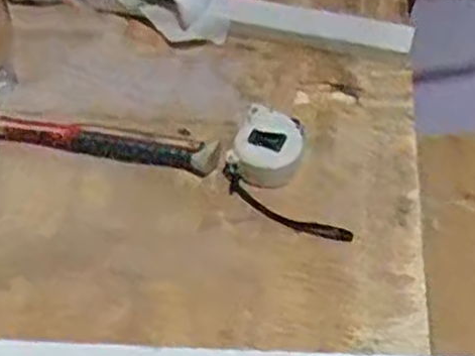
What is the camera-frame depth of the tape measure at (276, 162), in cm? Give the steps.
Edges: (223, 169), (352, 235)
Actual size across the line of sight ≈ 12.8 cm
Size in pixels = √((352 - 223)² + (235 - 169)²) = 145 px
Focal length ≈ 750 px
Depth = focal length × actual size / size in pixels = 750 × 12.8 / 145 = 66.2 cm
